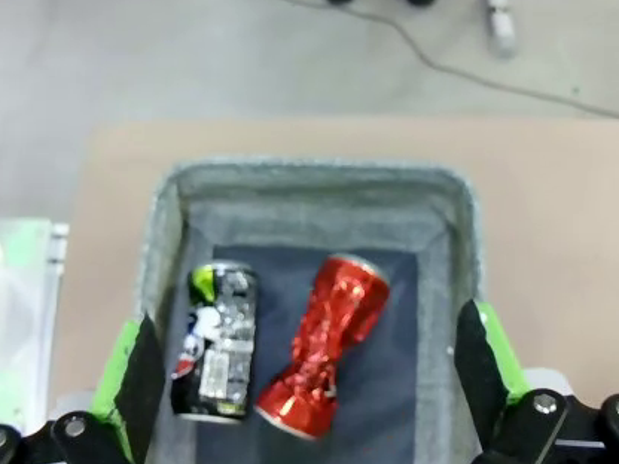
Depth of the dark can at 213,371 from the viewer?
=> Around 35.6cm.
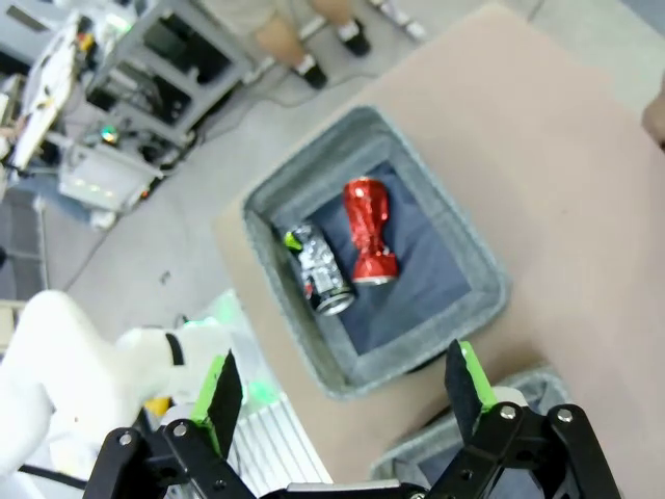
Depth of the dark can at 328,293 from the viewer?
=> Around 45.6cm.
